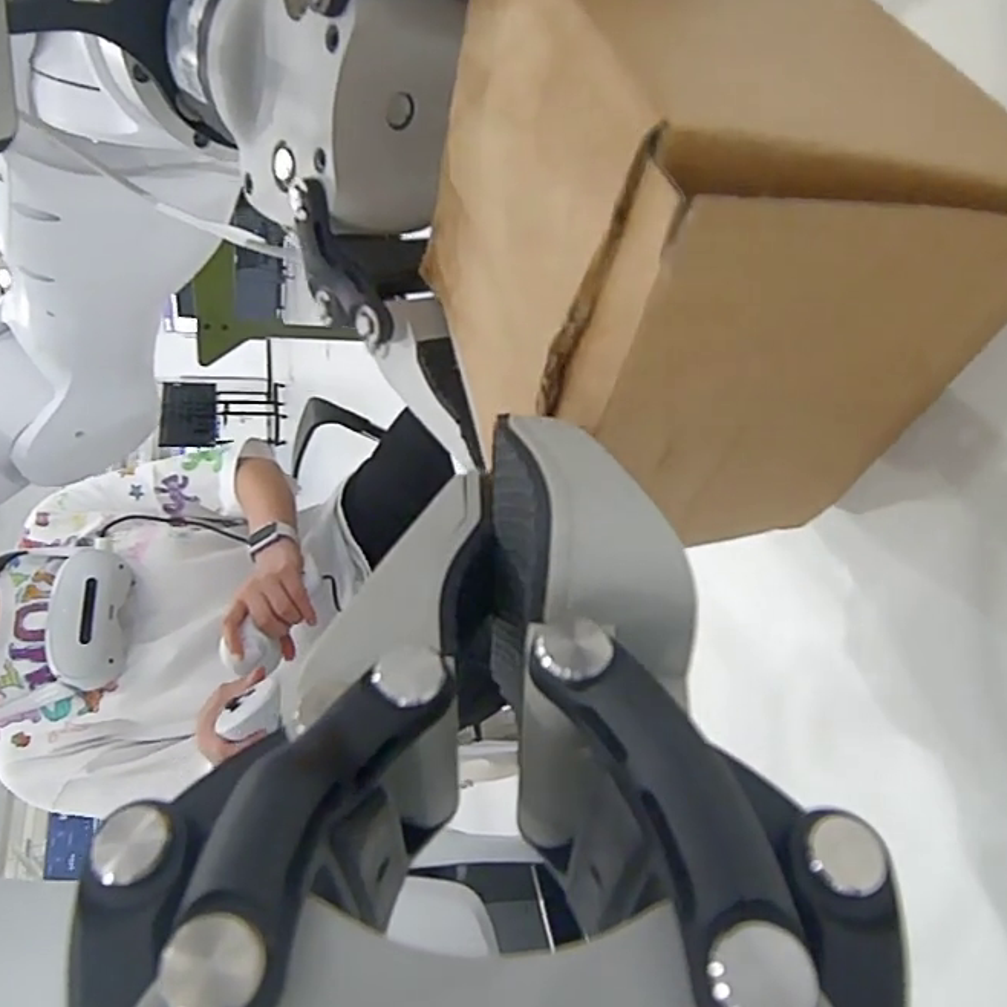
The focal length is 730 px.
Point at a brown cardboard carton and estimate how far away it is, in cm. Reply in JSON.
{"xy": [727, 227], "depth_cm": 8.8}
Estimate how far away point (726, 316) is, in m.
0.100
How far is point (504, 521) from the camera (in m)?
0.112
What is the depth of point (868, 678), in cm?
15.7
